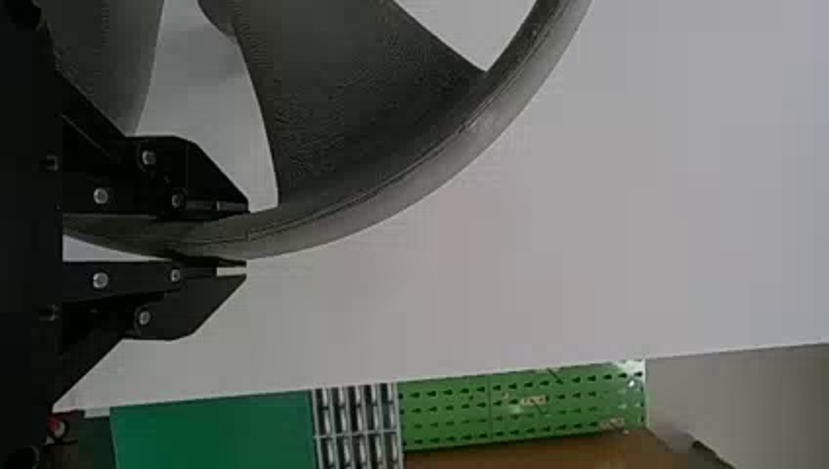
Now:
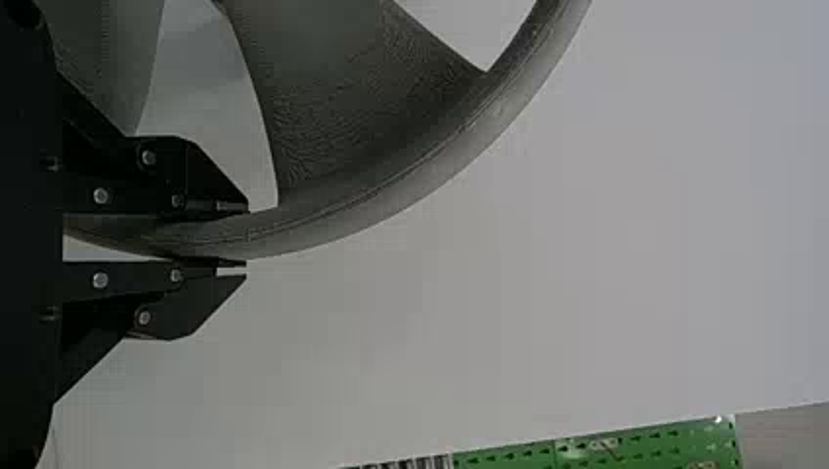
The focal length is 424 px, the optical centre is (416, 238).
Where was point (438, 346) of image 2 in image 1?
[383, 295]
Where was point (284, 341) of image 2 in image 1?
[265, 286]
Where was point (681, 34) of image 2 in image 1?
[582, 68]
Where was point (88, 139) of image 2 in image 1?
on the gripper
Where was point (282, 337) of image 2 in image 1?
[264, 283]
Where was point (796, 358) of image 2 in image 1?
[635, 313]
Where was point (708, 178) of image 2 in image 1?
[590, 181]
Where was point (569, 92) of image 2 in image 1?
hidden
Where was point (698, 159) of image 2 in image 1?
[585, 166]
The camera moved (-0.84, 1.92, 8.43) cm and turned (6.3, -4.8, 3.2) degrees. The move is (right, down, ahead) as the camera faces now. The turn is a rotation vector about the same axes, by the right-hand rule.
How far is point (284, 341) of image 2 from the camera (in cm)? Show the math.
Same point in image 1: (265, 286)
Lens distortion: small
Without the rotation = (265, 286) rotated by (-6.3, 4.8, -3.2) degrees = (306, 340)
Disparity in x = 306 - 284 = 22 px
Pixels from centre = 306 - 416 = -110 px
Depth = (focal length × move right - pixels from centre × move ahead) / disparity = (424 × (-0.84) - (-110) × 8.43) / 22 = (-356.16 - (-927.3)) / 22 = 571.14 / 22 = 26.0 cm
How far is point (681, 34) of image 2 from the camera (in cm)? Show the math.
Same point in image 1: (582, 68)
Lens distortion: small
Without the rotation = (582, 68) rotated by (-6.3, 4.8, -3.2) degrees = (608, 105)
Disparity in x = 608 - 681 = -73 px
Pixels from centre = 608 - 416 = 192 px
Depth = (focal length × move right - pixels from centre × move ahead) / disparity = (424 × (-0.84) - 192 × 8.43) / (-73) = (-356.16 - 1618.56) / (-73) = -1974.72 / (-73) = 27.1 cm
